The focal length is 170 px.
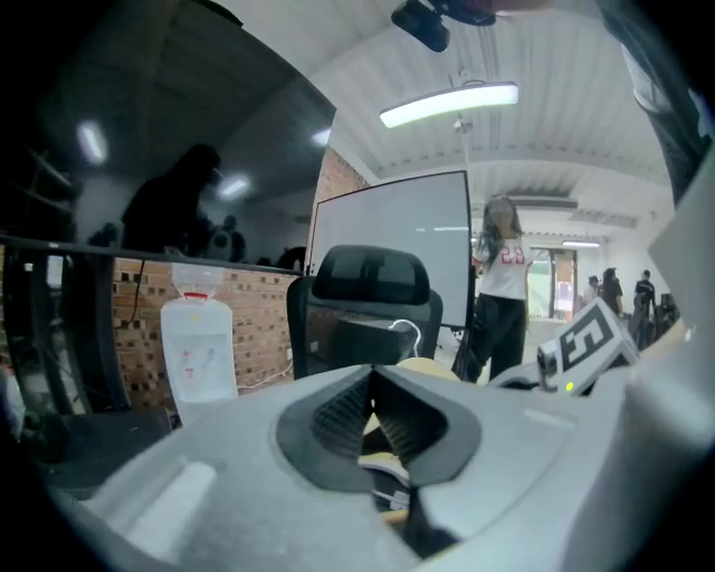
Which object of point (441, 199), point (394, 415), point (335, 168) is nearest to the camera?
point (394, 415)

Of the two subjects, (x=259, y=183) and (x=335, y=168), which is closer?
(x=259, y=183)

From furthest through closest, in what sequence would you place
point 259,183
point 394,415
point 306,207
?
1. point 306,207
2. point 259,183
3. point 394,415

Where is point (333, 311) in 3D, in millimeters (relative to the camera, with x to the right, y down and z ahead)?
(-83, 73, 469)

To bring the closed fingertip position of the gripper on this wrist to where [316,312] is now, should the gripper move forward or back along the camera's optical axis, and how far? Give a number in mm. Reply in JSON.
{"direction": "forward", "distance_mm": 349}

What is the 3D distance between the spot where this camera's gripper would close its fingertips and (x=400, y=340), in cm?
40.0

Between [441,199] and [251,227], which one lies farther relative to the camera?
[441,199]

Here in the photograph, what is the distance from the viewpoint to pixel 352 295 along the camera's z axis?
482 millimetres

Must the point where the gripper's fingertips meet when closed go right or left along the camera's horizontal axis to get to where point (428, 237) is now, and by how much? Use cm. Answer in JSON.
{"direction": "right", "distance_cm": 34.6}

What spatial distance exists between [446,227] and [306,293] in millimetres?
765

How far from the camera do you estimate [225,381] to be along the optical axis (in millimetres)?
537

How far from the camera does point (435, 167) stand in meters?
1.859

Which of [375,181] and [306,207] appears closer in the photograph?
[306,207]

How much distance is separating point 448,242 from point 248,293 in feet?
4.000

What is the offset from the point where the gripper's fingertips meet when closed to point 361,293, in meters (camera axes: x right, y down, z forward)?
(-0.012, -0.030, 0.378)

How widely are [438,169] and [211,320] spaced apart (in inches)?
105.30

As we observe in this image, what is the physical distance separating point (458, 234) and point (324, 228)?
97.3cm

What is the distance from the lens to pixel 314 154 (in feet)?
1.576

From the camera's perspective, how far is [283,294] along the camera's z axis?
3.884ft

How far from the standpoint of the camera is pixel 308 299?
1.493ft

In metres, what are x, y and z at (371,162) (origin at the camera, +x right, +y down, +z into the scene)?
(0.119, -1.713, 2.042)

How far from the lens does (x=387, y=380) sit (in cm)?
8.9

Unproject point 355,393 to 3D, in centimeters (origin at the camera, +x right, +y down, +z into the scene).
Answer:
(-0.4, 6.0, 8.4)

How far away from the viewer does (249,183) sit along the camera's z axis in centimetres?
33.5

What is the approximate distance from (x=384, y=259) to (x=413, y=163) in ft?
7.579

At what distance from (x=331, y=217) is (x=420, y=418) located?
1.380 meters

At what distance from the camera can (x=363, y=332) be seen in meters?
0.474
